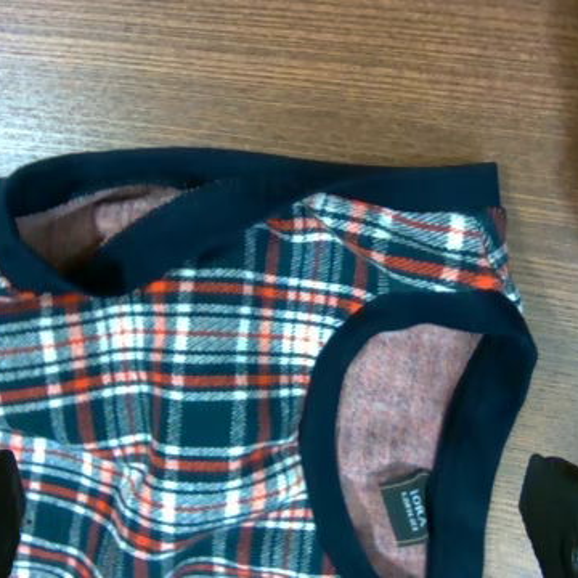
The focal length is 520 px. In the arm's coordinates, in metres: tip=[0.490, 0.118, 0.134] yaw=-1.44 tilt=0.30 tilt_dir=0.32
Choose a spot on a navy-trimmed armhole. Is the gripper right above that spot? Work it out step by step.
Navy-trimmed armhole: pixel (476, 312)
Spot straight below the gripper: (303, 326)
Error right in the picture ≈ 0.073 m
Error up in the picture ≈ 0.008 m
Picture right, in the arm's axes = (cos(yaw), sin(yaw)) = (cos(-1.44), sin(-1.44)) = (0.130, -0.991)
Picture up, in the arm's axes = (-sin(yaw), cos(yaw)) = (0.991, 0.130)
Move = error right × picture right + error up × picture up = 0.073 × (0.130, -0.991) + 0.008 × (0.991, 0.130) = (0.017, -0.071) m
Target = tip + move = (0.490, 0.118) + (0.017, -0.071) = (0.507, 0.047) m
Distance to move = √(0.017² + (-0.071)²) = 0.073 m
Lined up (within 0.02 m)? 0.073 ≥ 0.02, so no
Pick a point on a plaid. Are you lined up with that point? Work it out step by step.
Plaid: pixel (137, 387)
Spot straight below the gripper: (303, 326)
Error right in the picture ≈ -0.073 m
Error up in the picture ≈ -0.028 m
Picture right, in the arm's axes = (cos(yaw), sin(yaw)) = (cos(-1.44), sin(-1.44)) = (0.130, -0.991)
Picture up, in the arm's axes = (-sin(yaw), cos(yaw)) = (0.991, 0.130)
Move = error right × picture right + error up × picture up = -0.073 × (0.130, -0.991) + (-0.028) × (0.991, 0.130) = (-0.037, 0.069) m
Target = tip + move = (0.490, 0.118) + (-0.037, 0.069) = (0.453, 0.187) m
Distance to move = √((-0.037)² + 0.069²) = 0.078 m
Lined up (within 0.02 m)? 0.078 ≥ 0.02, so no
